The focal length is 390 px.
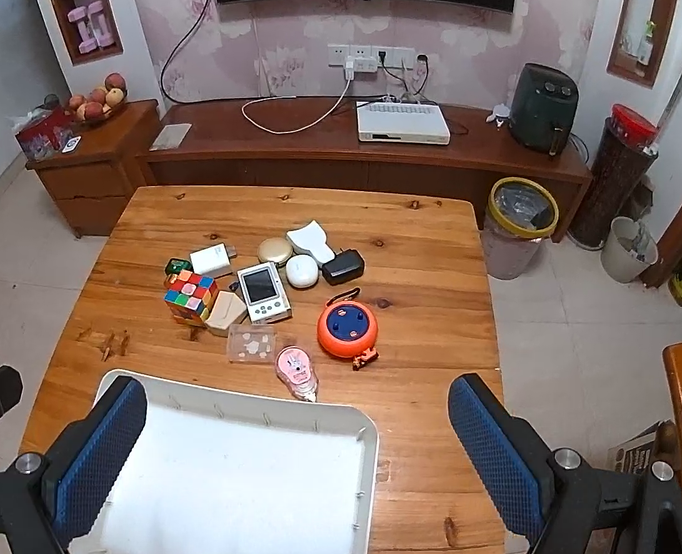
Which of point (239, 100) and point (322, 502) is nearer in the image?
point (322, 502)

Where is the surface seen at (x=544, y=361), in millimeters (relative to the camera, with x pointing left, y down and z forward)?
(-705, 288, 1180)

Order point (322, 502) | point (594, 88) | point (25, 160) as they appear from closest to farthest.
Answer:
1. point (322, 502)
2. point (594, 88)
3. point (25, 160)

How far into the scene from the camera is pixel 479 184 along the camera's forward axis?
1.313 m

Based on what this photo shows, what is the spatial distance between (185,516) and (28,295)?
1542 mm

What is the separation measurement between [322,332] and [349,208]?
0.259 metres

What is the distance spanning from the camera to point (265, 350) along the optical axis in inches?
19.45

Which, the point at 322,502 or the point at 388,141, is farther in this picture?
the point at 388,141

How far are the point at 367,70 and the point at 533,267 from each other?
100.8 centimetres

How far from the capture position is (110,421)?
0.272ft

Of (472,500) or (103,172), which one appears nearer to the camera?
(472,500)

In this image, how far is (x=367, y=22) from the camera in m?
1.205

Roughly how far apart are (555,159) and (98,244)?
76.33 inches

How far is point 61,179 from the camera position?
120.0cm

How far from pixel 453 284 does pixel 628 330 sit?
1231 mm

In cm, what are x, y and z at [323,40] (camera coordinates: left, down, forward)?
(4.5, -89.6, 127.3)

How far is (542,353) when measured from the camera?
1197 millimetres

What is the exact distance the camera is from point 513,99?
1.289 metres

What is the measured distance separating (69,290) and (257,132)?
101.6 centimetres

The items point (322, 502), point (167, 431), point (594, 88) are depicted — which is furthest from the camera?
point (594, 88)

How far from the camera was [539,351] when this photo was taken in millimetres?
1202

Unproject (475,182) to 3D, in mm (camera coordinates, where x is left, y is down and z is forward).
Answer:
(-490, -337, 1309)

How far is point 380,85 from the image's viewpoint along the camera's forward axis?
1.414 metres
